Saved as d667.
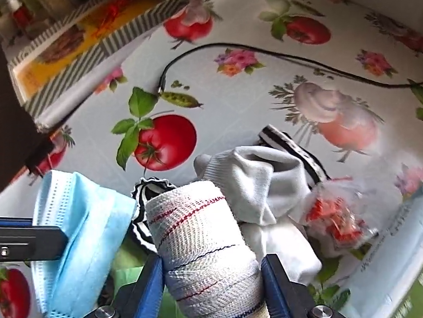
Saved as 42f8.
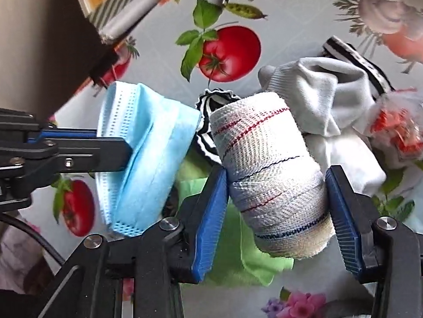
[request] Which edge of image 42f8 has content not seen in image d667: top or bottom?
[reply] Bottom
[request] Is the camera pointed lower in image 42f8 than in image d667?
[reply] Yes
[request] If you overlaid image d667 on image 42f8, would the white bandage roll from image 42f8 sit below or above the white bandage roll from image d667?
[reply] Above
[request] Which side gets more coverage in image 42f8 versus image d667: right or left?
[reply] Left
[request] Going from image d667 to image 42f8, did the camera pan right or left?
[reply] Left
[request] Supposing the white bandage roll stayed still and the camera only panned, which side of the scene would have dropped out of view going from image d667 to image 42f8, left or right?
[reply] Right
